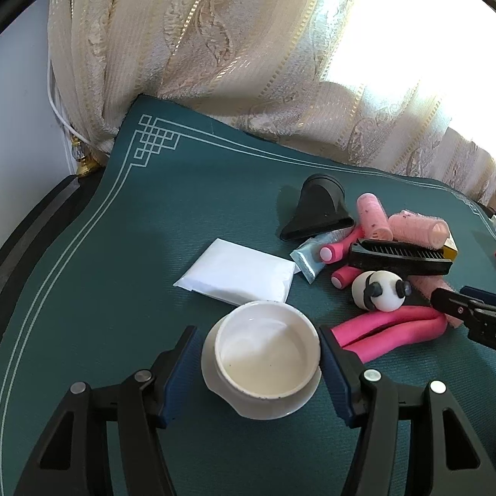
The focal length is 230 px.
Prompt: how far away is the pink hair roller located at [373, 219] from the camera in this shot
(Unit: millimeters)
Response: Approximately 201 mm.

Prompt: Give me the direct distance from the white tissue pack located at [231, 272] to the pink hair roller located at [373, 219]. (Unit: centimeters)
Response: Approximately 14.2 cm.

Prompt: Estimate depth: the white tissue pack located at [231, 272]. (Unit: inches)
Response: Approximately 6.6 in.

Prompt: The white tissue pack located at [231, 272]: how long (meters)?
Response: Approximately 0.072 m.

